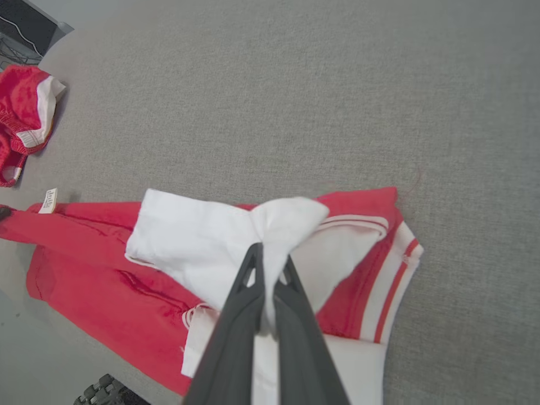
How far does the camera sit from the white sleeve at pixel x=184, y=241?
I'd say 0.138 m.
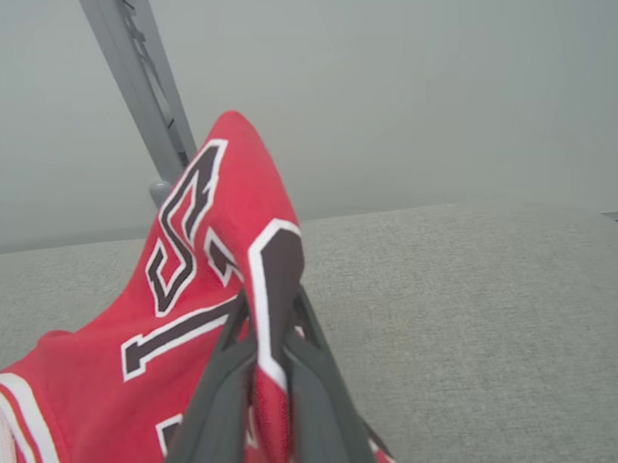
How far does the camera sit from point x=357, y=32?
I'd say 0.445 m.
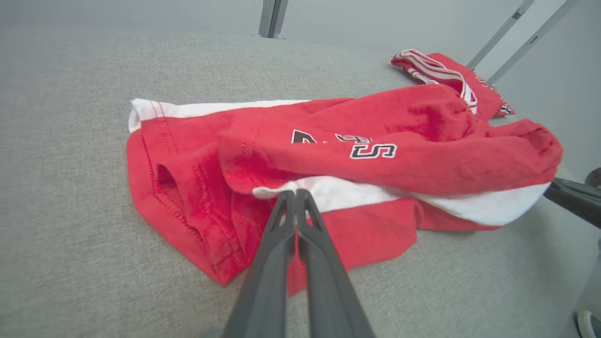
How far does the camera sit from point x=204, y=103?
I'd say 0.181 m.
